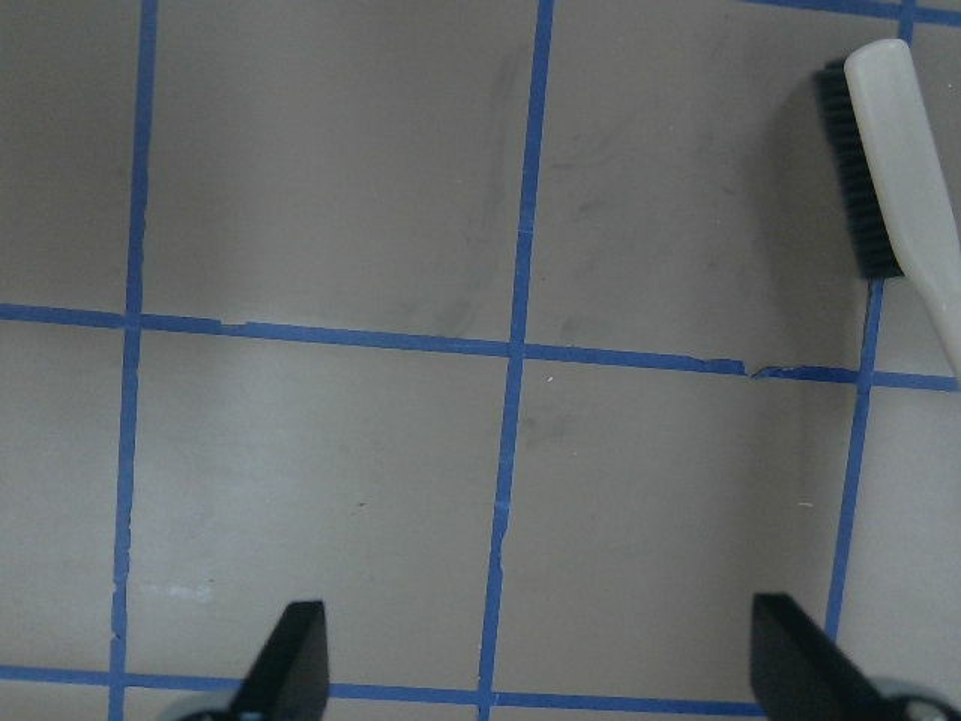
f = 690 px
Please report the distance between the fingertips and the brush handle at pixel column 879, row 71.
39.5 centimeters

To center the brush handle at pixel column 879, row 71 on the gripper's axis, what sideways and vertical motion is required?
right: 21.7 centimeters / up: 20.4 centimeters

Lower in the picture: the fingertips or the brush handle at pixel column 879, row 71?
the fingertips

